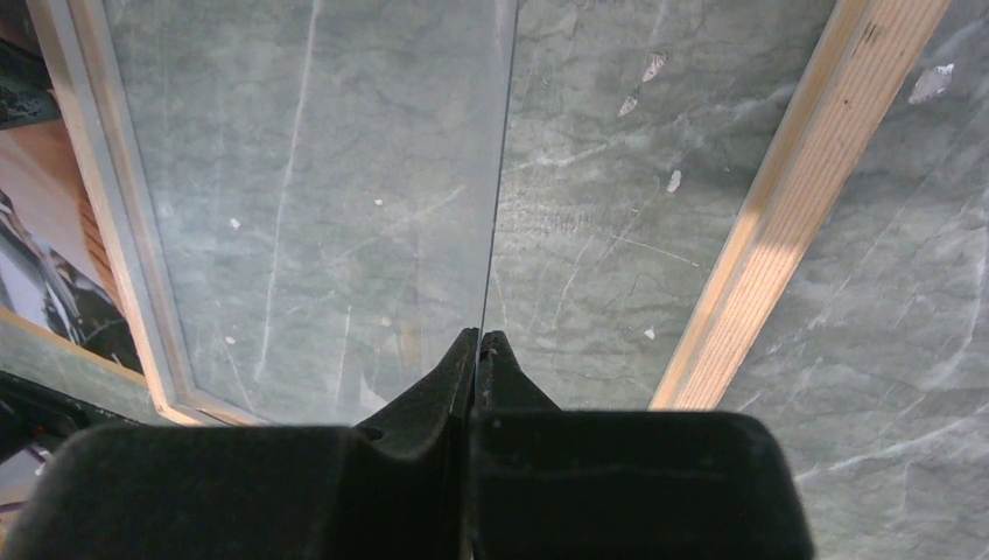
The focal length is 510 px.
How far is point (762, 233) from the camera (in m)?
0.168
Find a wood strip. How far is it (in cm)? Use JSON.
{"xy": [877, 32], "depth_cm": 13.7}
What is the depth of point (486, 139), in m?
0.200
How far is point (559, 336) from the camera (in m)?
0.234
